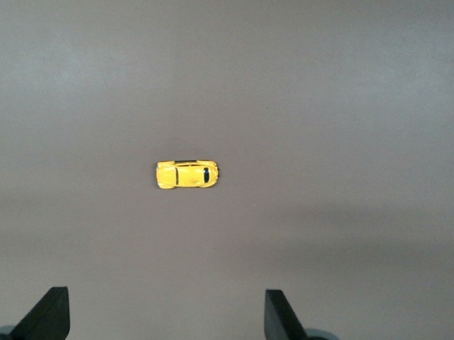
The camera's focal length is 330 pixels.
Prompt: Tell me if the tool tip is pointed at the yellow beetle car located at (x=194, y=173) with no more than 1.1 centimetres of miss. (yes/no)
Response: No.

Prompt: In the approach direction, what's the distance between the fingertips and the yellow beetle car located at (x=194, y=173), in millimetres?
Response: 400 millimetres.

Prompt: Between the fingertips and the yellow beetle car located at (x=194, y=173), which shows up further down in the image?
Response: The fingertips.

